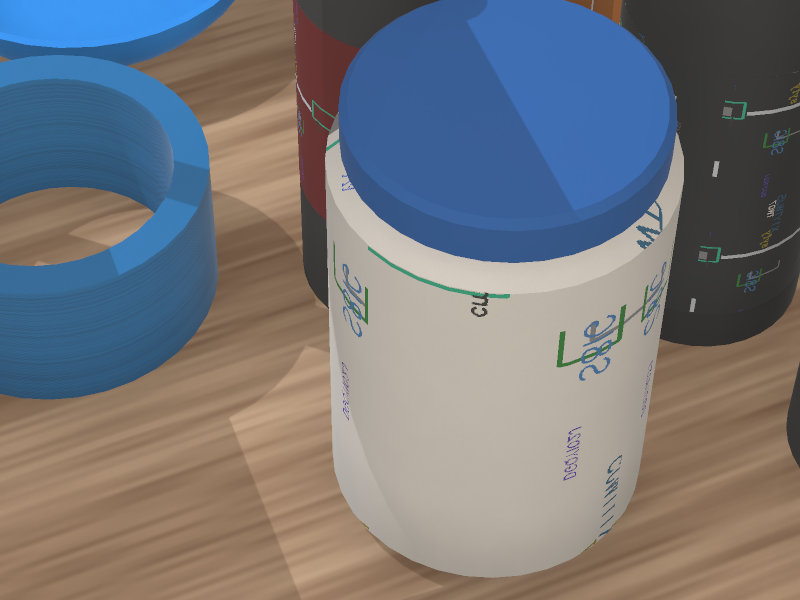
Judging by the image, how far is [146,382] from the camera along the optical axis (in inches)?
25.82

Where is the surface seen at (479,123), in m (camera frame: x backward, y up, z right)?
(-0.522, 0.042, 0.019)

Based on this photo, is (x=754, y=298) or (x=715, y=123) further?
(x=754, y=298)

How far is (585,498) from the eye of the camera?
590 mm

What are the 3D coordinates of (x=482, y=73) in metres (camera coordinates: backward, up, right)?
(-0.533, 0.055, 0.020)

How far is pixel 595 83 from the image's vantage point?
531mm

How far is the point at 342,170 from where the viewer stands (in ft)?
1.75

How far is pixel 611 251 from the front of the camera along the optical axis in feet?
1.70

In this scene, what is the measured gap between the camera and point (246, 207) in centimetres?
70.2

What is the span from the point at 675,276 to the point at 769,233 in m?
0.03

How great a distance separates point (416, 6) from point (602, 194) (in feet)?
0.30

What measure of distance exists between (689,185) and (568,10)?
0.09 meters

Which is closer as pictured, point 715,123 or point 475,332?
point 475,332

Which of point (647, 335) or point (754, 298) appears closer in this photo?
point (647, 335)

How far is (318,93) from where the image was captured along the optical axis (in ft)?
1.99

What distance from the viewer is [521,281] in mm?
514

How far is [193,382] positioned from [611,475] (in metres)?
0.14
